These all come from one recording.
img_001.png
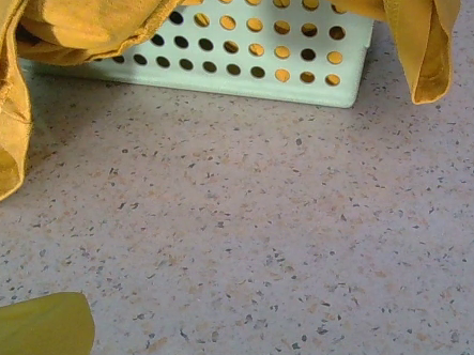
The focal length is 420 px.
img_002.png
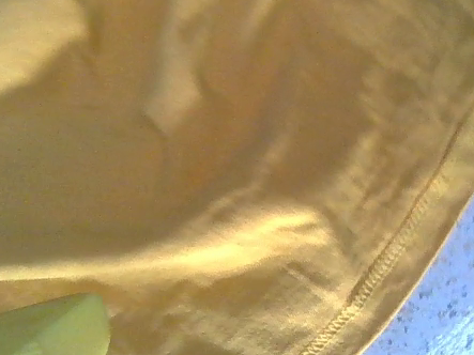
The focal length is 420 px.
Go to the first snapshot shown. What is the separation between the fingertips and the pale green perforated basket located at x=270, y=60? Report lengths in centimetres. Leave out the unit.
17.3

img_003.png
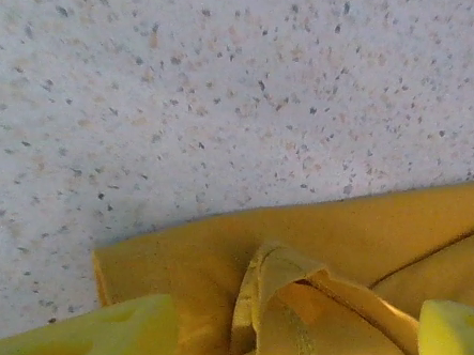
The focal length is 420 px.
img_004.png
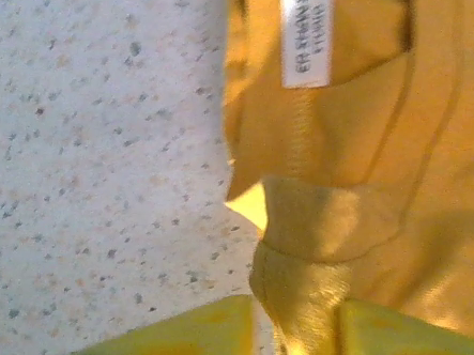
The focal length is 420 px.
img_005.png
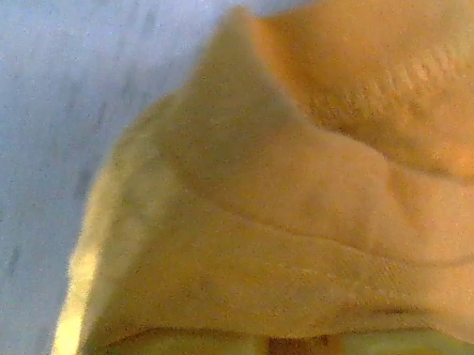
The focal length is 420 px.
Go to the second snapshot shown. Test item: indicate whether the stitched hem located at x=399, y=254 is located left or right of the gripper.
right

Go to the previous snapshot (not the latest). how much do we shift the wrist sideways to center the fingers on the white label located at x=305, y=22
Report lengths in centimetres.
0.2 right

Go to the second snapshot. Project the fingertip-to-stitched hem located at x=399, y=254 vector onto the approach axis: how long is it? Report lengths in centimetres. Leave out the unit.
8.2

